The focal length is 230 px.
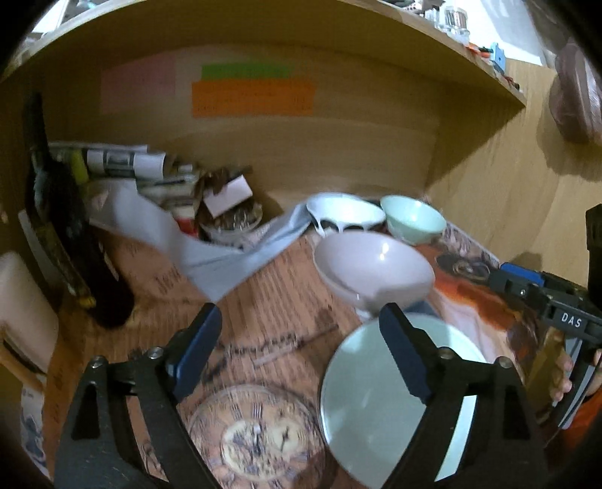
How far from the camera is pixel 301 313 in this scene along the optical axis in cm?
26.6

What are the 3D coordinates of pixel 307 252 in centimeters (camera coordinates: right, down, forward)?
(1.2, 1.4, 36.1)

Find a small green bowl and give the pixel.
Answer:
(412, 220)

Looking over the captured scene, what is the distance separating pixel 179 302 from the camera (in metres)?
0.25

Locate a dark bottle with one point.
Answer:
(72, 241)

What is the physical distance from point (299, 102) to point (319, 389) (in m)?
0.41

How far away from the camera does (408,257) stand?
30.6cm

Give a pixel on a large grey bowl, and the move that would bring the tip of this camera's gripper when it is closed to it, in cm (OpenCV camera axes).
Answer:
[373,263], offset (10.7, -0.4, 19.9)

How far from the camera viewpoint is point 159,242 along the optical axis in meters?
0.25

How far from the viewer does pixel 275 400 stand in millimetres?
175

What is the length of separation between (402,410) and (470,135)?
0.49 meters

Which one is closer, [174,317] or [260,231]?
[174,317]

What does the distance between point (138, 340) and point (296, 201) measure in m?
0.36

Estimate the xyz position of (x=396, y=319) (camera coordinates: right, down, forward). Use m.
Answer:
(0.042, 0.033, 0.091)

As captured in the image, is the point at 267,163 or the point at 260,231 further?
the point at 267,163

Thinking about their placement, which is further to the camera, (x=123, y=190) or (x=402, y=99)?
(x=402, y=99)

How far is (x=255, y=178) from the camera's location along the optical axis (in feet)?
1.31

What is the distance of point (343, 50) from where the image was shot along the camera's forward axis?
0.903 feet

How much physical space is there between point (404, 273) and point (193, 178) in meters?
0.32

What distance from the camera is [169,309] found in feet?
0.79
